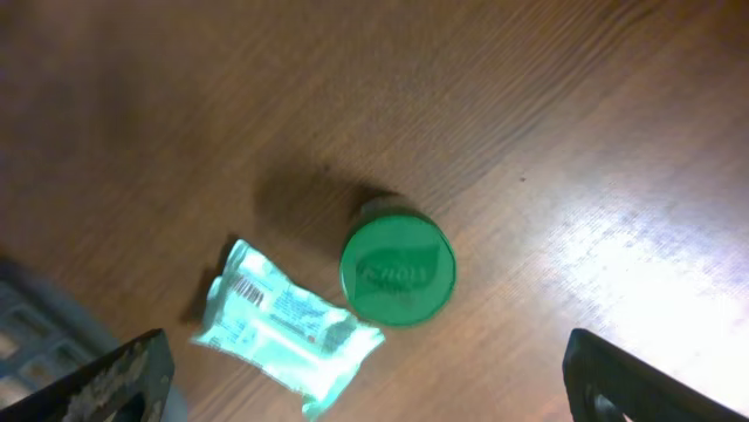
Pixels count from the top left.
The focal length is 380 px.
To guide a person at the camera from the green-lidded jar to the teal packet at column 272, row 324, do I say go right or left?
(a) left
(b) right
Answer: (a)
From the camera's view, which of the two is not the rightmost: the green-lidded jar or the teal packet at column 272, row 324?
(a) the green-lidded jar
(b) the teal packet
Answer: (b)
